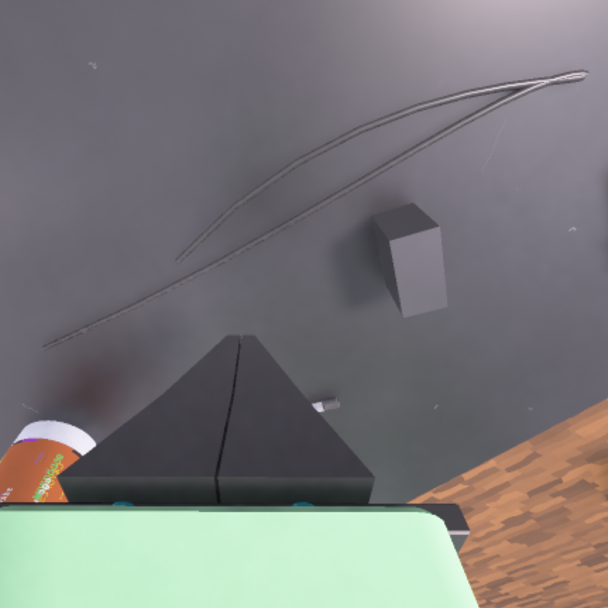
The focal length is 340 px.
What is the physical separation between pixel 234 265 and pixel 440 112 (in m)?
0.12

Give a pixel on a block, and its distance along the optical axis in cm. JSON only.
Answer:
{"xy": [411, 258], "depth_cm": 15.9}

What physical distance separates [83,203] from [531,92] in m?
0.21

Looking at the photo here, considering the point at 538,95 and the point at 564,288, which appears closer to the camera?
the point at 538,95

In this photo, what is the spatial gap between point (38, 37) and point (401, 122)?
0.16 metres

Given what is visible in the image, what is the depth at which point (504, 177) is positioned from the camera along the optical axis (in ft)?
0.57

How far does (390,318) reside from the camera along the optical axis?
21.8cm

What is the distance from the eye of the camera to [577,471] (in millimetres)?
1973

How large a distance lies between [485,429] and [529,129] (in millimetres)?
215

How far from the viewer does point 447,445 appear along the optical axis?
0.961 feet

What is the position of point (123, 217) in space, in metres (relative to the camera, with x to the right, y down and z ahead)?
(-0.096, -0.046, 0.169)

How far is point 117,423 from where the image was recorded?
258 mm

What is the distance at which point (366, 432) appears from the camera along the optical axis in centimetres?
27.9

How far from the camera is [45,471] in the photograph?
0.741 feet

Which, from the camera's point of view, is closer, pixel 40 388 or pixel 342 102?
pixel 342 102

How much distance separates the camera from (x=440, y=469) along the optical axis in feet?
1.02

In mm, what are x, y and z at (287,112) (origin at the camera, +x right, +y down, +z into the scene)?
(-9, -87, 150)
